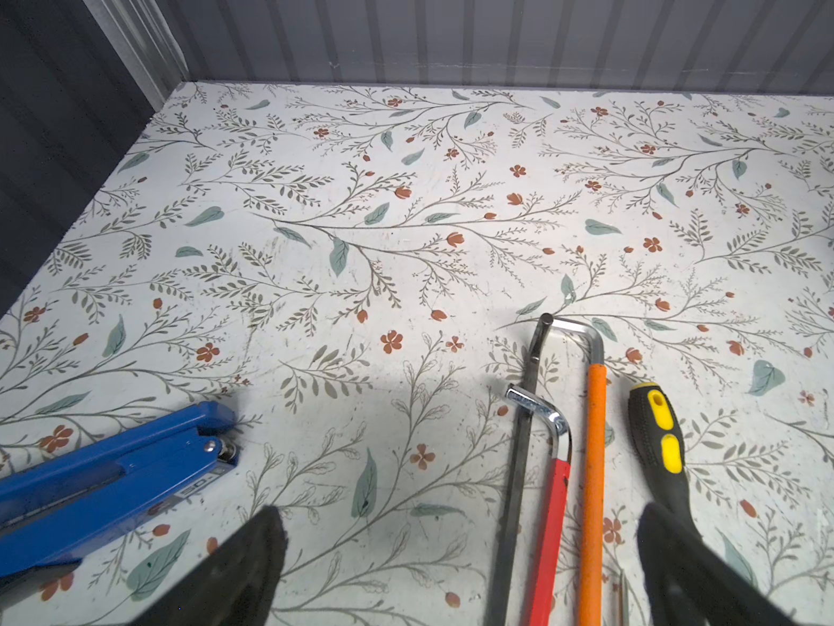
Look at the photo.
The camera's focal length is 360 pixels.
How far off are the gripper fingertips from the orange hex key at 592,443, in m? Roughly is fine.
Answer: 0.15 metres.
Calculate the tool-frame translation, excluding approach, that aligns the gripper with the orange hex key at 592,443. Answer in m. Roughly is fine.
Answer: 0.08 metres to the right and 0.07 metres down.
